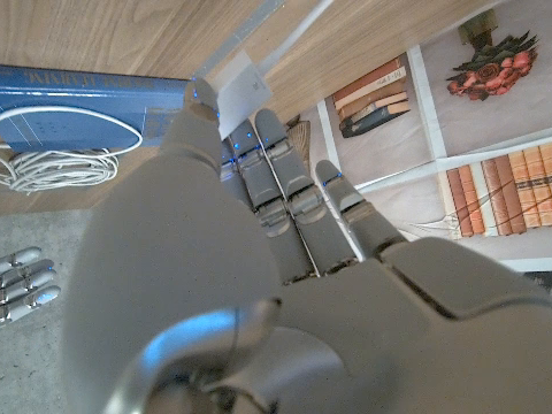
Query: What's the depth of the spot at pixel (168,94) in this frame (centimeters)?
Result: Around 33.3 cm
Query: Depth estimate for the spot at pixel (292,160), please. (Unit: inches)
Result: Around 5.3 in
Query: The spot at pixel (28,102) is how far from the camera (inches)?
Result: Around 10.8 in
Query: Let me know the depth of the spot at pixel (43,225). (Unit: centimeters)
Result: Around 74.7 cm
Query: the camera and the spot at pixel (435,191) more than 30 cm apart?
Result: Yes
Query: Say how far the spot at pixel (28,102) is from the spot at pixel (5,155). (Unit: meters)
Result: Around 0.208 m
